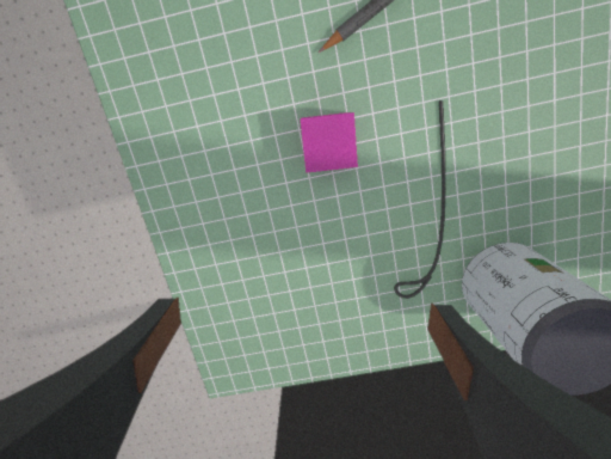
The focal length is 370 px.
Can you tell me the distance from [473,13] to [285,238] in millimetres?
229

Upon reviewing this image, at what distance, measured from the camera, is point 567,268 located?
1.103 feet

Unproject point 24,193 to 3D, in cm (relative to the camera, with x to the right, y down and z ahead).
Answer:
(-97.5, -12.6, 127.0)

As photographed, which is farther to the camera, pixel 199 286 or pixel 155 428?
pixel 155 428

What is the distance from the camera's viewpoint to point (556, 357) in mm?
237

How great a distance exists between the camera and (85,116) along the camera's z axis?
118.7cm

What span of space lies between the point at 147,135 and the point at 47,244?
1310mm

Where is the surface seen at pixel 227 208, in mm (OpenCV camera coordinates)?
(-69, -18, 323)

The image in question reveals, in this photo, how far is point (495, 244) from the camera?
0.326m

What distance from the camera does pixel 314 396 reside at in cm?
73.4

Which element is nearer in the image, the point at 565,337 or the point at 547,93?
the point at 565,337

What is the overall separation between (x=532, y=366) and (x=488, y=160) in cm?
16.2

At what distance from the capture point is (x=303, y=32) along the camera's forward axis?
0.279 meters

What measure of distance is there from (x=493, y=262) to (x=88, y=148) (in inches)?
51.24

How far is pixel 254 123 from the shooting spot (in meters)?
0.300

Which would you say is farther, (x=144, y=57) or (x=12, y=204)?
(x=12, y=204)

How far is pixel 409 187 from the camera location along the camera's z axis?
315 mm
